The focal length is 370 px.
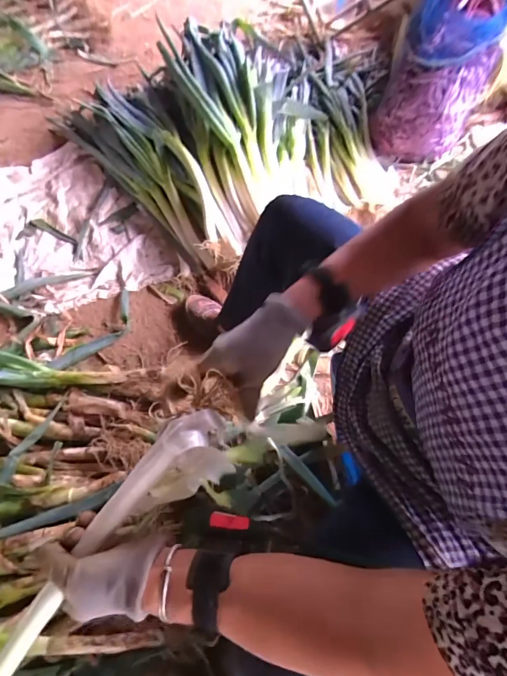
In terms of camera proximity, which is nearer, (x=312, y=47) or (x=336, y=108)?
(x=336, y=108)

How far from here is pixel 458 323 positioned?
0.897 feet

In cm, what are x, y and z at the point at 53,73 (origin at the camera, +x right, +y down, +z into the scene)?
(-87.5, -115.2, 156.2)

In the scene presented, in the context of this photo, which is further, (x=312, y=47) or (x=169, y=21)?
(x=169, y=21)

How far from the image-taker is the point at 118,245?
42.58 inches

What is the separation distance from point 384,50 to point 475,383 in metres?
1.685

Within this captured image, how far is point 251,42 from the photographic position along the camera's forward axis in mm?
1204

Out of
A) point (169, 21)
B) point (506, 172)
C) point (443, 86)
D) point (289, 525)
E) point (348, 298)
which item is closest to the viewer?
point (506, 172)

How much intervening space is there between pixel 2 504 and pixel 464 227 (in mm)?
792

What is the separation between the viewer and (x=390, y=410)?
440 millimetres

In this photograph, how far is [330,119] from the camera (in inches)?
48.88

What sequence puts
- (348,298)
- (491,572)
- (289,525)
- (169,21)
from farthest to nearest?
(169,21), (289,525), (348,298), (491,572)

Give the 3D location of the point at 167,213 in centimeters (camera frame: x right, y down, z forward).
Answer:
(-26.2, -37.2, 109.0)

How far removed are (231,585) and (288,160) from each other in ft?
3.800

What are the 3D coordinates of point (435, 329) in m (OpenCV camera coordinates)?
(0.148, -0.006, 0.310)

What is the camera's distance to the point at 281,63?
4.062ft

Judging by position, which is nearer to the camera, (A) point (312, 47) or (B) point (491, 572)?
(B) point (491, 572)

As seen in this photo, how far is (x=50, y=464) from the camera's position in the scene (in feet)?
2.262

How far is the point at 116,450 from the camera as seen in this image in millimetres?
696

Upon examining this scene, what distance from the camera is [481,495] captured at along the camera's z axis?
26.7cm

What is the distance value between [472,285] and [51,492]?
2.342ft

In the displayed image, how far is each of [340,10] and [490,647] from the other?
2.032 meters

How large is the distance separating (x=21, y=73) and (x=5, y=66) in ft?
0.255
